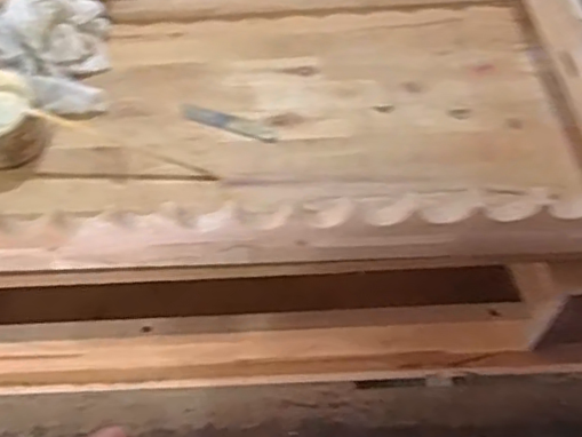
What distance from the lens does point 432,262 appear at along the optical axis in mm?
625

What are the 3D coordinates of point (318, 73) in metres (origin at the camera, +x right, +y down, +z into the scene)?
(0.026, -0.151, 0.714)

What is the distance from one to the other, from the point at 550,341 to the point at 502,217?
0.220 m

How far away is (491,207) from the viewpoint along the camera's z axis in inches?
22.40

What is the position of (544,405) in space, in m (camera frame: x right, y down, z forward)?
(0.252, 0.189, 0.712)

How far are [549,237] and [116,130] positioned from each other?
405 millimetres

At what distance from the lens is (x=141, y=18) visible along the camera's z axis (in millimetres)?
754

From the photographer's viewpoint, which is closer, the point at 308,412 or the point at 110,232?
the point at 110,232

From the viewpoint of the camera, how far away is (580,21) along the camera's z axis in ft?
2.066

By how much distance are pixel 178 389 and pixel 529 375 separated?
358mm

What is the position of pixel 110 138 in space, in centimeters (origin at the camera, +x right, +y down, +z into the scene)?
(-17.8, -7.8, 64.5)

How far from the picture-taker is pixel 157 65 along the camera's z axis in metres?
0.726

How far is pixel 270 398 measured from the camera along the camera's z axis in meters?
0.698

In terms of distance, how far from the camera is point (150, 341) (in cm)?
66.2

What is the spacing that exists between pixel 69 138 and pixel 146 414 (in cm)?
29.4

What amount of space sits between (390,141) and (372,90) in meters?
0.066

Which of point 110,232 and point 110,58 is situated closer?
point 110,232

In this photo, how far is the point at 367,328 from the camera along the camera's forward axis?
2.260ft

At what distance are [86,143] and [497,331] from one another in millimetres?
451

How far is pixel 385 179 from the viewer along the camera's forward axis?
62.8 cm
